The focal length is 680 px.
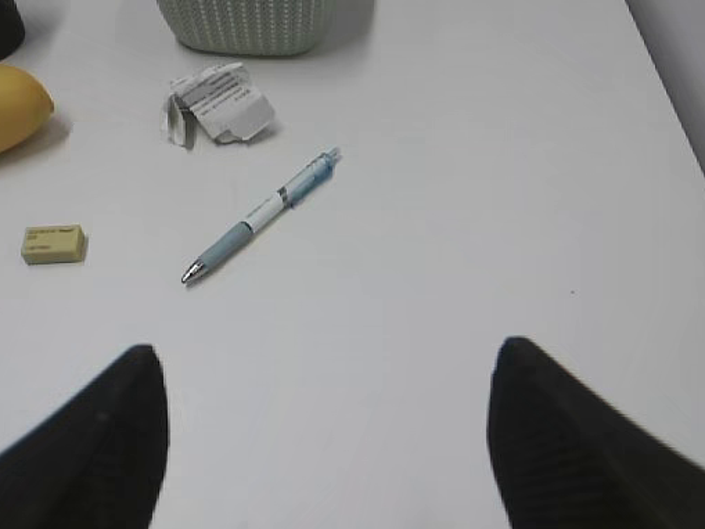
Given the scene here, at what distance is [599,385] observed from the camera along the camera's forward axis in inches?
14.65

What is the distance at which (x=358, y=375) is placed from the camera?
36.9cm

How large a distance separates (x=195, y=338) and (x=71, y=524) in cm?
30.4

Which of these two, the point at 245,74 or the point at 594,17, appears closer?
the point at 245,74

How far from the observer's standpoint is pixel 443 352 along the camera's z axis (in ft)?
1.246

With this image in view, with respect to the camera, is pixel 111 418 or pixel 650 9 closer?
pixel 111 418

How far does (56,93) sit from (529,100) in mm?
352

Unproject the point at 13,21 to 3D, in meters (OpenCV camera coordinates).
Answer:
(-0.261, -0.187, 0.519)

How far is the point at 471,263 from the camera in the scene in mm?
418

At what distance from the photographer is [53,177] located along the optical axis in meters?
0.447

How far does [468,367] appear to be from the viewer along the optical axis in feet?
1.229

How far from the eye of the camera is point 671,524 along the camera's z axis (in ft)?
0.226

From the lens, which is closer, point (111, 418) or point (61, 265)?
point (111, 418)

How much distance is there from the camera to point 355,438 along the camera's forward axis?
0.348 m

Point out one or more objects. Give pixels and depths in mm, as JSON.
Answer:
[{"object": "pen", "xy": [261, 212], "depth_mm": 425}]

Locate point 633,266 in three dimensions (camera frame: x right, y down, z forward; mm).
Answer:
(172, 1, 423)

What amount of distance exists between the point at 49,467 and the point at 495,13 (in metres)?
0.573

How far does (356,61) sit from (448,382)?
11.08 inches
